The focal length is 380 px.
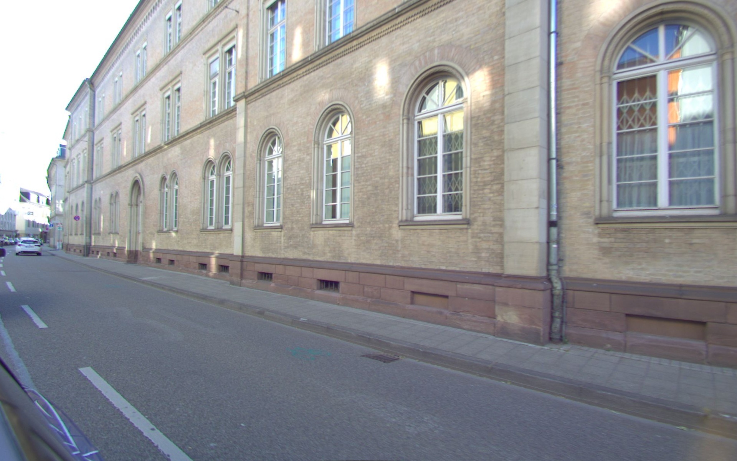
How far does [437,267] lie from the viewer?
6912 millimetres

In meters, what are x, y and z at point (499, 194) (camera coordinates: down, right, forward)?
(-0.53, 2.17, 6.07)

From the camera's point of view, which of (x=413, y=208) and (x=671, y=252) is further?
(x=413, y=208)

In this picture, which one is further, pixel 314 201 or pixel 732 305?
pixel 314 201

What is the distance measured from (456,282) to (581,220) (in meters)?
2.10

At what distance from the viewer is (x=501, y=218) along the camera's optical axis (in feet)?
19.9

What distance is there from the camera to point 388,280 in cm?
753

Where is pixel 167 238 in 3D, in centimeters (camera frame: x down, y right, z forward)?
(42, -916, 1801)

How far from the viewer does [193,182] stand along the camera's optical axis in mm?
15949

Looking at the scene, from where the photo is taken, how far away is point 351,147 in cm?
857

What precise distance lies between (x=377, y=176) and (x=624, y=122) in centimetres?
427

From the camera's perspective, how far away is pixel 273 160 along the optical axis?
37.4 feet

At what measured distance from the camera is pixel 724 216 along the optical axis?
4.66 m

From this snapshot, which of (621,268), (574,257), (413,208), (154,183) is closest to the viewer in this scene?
(621,268)

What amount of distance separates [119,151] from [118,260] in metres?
7.41

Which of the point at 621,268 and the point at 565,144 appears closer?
the point at 621,268

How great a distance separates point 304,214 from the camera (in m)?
9.79

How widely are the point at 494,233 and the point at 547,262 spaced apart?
90 centimetres

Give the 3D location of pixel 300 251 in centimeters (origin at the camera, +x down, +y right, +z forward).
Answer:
(55, -161, 989)

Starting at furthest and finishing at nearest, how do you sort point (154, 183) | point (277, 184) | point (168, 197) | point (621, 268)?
point (154, 183), point (168, 197), point (277, 184), point (621, 268)

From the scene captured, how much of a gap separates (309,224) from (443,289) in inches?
164

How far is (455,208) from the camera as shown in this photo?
23.8 ft

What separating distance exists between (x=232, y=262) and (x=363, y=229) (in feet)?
18.9
